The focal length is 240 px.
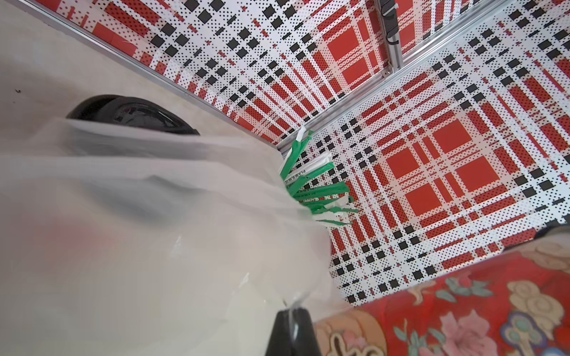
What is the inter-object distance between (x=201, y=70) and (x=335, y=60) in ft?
1.15

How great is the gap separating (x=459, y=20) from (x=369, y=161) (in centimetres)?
42.6

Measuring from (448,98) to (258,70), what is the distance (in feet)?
1.74

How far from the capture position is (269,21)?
20.72 inches

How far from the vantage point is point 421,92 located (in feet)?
2.34

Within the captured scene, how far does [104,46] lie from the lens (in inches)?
17.26

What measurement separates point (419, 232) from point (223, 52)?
0.66 metres

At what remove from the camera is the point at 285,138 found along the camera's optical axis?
88.5cm

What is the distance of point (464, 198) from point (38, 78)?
0.84 m

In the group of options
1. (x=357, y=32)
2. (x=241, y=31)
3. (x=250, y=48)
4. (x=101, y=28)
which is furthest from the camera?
(x=357, y=32)

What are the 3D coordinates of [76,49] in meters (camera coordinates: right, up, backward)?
(-0.305, 0.176, -0.369)

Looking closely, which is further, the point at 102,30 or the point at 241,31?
the point at 241,31

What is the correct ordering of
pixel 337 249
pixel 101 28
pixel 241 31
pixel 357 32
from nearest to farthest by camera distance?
pixel 101 28 → pixel 241 31 → pixel 357 32 → pixel 337 249

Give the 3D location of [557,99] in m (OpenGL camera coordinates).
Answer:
(0.642, 0.172, -0.558)

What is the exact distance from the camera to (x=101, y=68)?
15.38 inches

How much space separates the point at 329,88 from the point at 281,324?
0.75 metres

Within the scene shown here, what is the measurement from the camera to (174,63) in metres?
0.55

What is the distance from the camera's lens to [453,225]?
0.62 metres

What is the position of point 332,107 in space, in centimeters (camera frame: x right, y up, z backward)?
(16.2, 22.1, -82.2)

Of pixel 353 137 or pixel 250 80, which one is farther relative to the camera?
pixel 353 137

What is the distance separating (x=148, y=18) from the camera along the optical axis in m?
0.46

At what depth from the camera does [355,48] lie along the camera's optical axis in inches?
25.63

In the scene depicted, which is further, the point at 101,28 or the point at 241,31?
the point at 241,31
